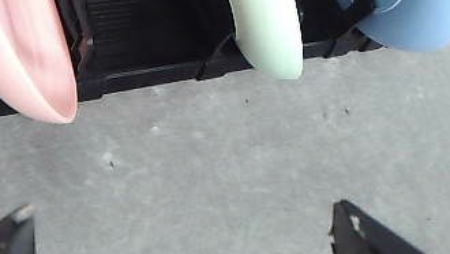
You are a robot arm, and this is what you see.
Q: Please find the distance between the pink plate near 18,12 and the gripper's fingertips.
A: 11.5 in
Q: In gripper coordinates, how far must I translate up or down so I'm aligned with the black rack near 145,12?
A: down 2.1 in
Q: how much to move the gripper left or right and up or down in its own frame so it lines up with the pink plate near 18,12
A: left 4.1 in; down 1.1 in
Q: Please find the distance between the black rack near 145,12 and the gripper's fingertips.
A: 14.6 in
